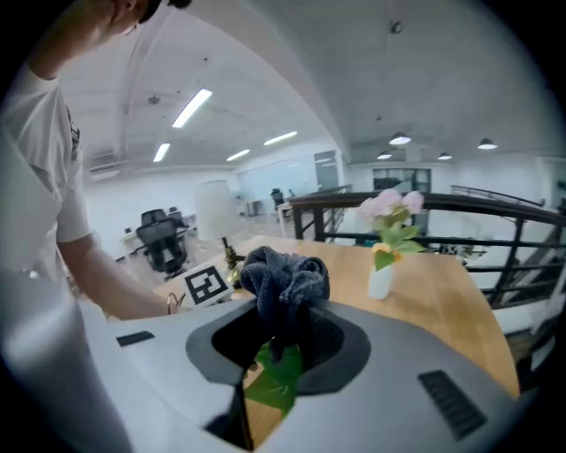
Is the spot at (330, 139) less than 3 metres out from the lens? Format: JSON
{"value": false}
Checking: how far is the spot at (306, 177) from my camera right now (metres)? Format: JSON
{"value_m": 5.23}
What is the depth value of the spot at (391, 225) (metres)? Format: JSON
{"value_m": 0.27}
Camera-to-spot at (303, 172) range (metres)? Format: JSON
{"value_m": 5.22}
If I'm looking through this camera, how far away is the spot at (197, 136) (metres)? Format: JSON
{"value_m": 3.93}
